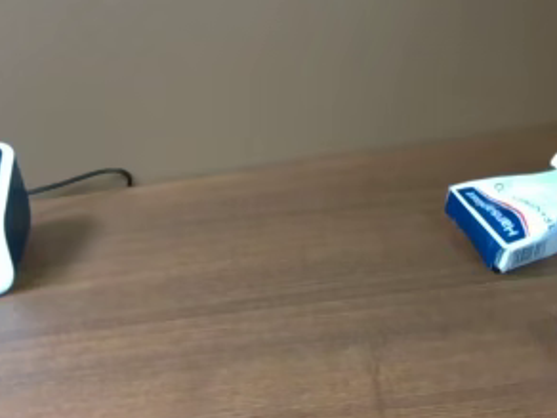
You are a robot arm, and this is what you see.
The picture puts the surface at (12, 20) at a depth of 56.0 cm.
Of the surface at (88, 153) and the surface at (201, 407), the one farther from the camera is the surface at (88, 153).
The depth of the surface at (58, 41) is 57.2 cm.
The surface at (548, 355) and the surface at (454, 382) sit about 5.8 cm from each other.
